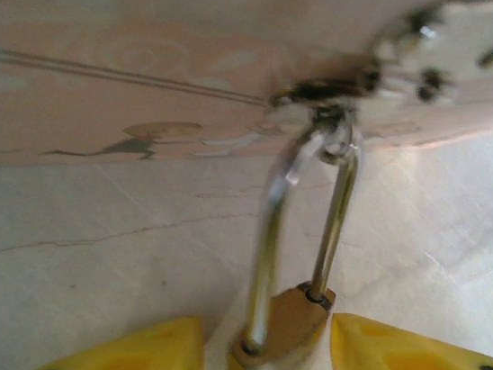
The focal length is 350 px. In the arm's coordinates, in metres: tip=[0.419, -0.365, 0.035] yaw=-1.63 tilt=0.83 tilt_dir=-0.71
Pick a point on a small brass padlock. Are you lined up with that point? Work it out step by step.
Small brass padlock: at (282, 342)
Spot straight below the gripper: (265, 332)
Error right in the picture ≈ -0.004 m
Error up in the picture ≈ 0.000 m
Picture right, in the arm's axes = (cos(yaw), sin(yaw)) = (cos(-1.63), sin(-1.63)) = (-0.059, -0.998)
Picture up, in the arm's axes = (-sin(yaw), cos(yaw)) = (0.998, -0.059)
Move = error right × picture right + error up × picture up = -0.004 × (-0.059, -0.998) + 0.000 × (0.998, -0.059) = (0.000, 0.004) m
Goal = tip + move = (0.419, -0.365) + (0.000, 0.004) = (0.419, -0.361) m
Distance to move = √(0.000² + 0.004²) = 0.004 m
Lined up (within 0.02 m)? 0.004 < 0.02, so yes
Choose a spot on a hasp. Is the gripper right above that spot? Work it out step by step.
Hasp: at (327, 90)
Spot straight below the gripper: (265, 332)
Error right in the picture ≈ -0.015 m (measured in the arm's xy plane; from this camera angle, the point appears right of the landing spot)
Error up in the picture ≈ 0.046 m
Picture right, in the arm's axes = (cos(yaw), sin(yaw)) = (cos(-1.63), sin(-1.63)) = (-0.059, -0.998)
Picture up, in the arm's axes = (-sin(yaw), cos(yaw)) = (0.998, -0.059)
Move = error right × picture right + error up × picture up = -0.015 × (-0.059, -0.998) + 0.046 × (0.998, -0.059) = (0.047, 0.012) m
Goal = tip + move = (0.419, -0.365) + (0.047, 0.012) = (0.466, -0.353) m
Distance to move = √(0.047² + 0.012²) = 0.049 m
Lined up (within 0.02 m)? 0.049 ≥ 0.02, so no
